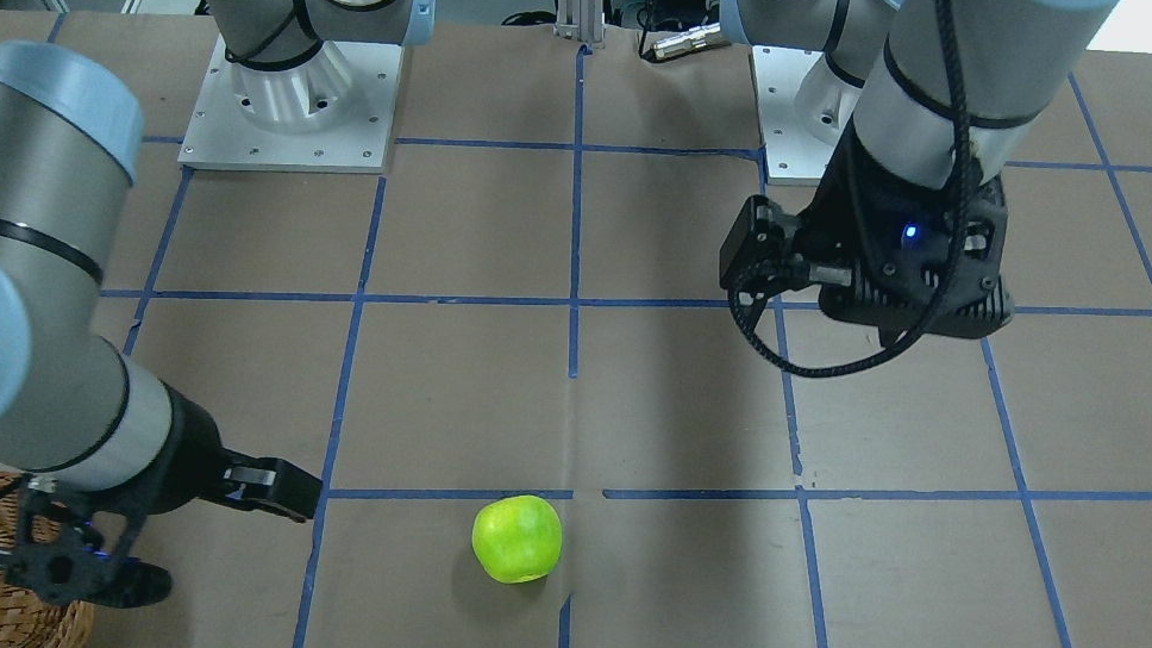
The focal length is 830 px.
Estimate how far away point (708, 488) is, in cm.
86.2
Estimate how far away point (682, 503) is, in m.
0.849
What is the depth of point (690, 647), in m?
0.783
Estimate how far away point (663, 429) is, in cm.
89.6
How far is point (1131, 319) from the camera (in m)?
0.991
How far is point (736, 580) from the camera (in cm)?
81.9
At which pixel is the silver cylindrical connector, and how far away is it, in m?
(696, 38), 1.173 m
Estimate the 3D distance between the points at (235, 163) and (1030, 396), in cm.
99.8
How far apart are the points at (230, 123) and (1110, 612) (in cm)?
117.0
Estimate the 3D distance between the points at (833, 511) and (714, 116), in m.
0.572
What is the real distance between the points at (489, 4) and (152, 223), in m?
1.523
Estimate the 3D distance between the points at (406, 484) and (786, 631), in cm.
40.7
